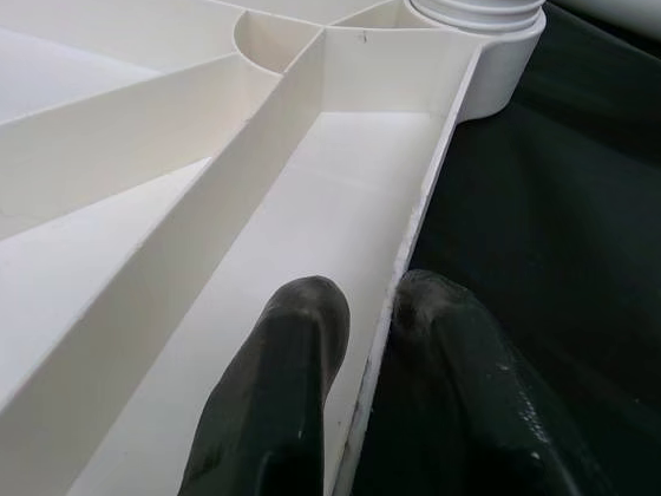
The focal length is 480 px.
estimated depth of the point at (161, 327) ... 13.8 centimetres
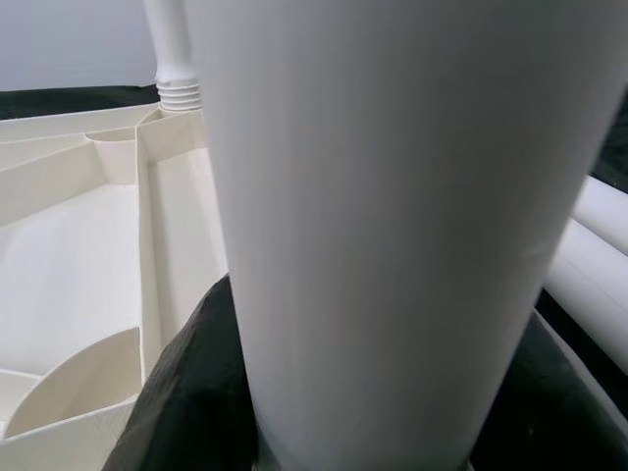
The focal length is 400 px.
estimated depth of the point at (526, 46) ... 4.1 centimetres
